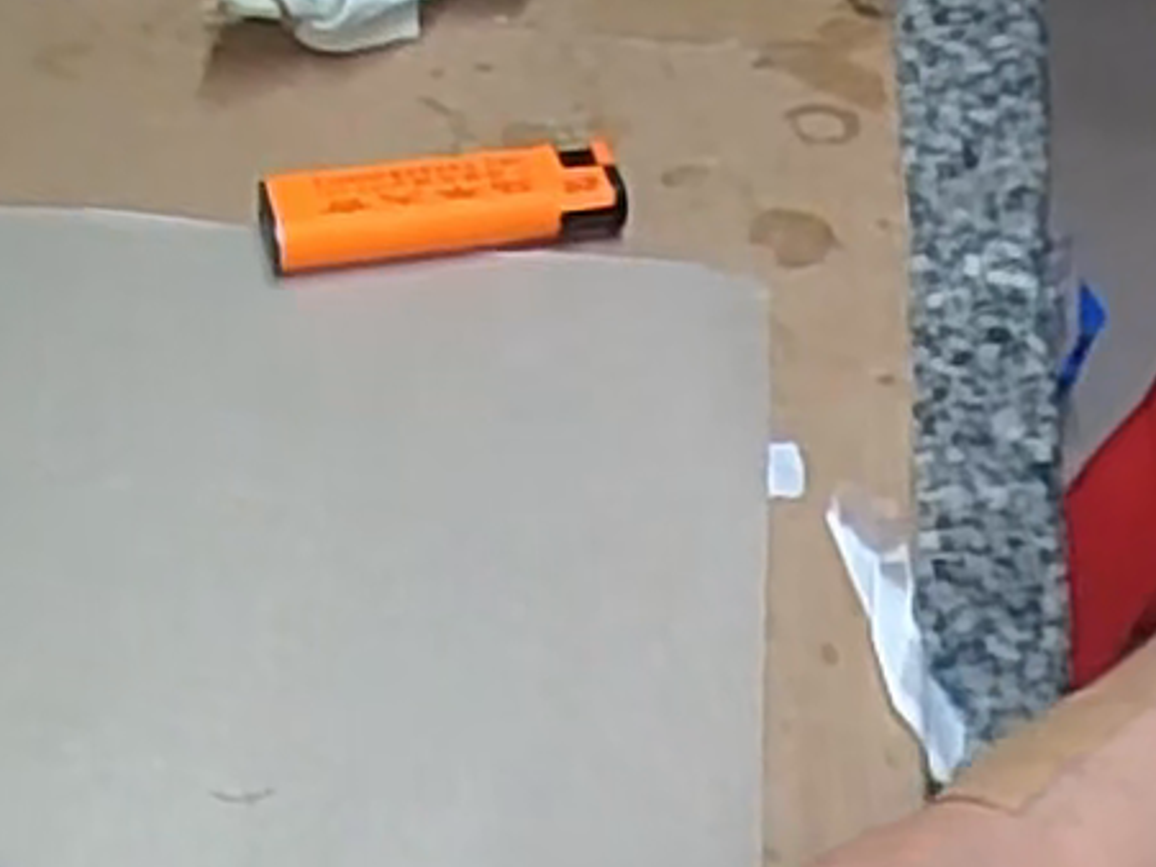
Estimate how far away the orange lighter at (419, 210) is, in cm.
42.0
